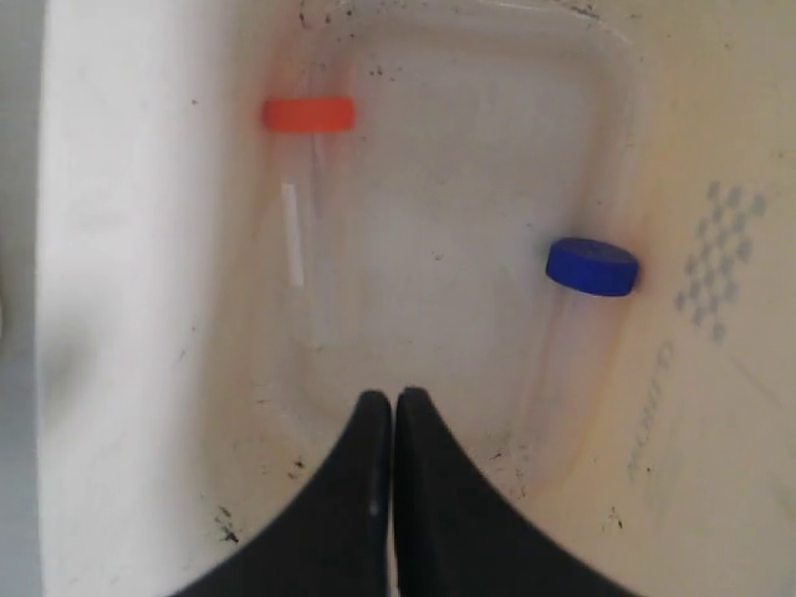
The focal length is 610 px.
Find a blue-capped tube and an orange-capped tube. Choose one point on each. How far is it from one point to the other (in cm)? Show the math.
Blue-capped tube: at (593, 264), depth: about 23.5 cm
Orange-capped tube: at (309, 115), depth: about 23.3 cm
Difference across the image: about 12.2 cm
Depth difference = 23.5 - 23.3 = 0.2 cm
Distance = sqrt(difference across the image^2 + depth difference^2) = sqrt(12.2^2 + 0.2^2) = 12.2 cm
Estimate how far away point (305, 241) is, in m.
0.273
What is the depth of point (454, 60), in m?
0.248
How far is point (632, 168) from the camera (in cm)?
24.7
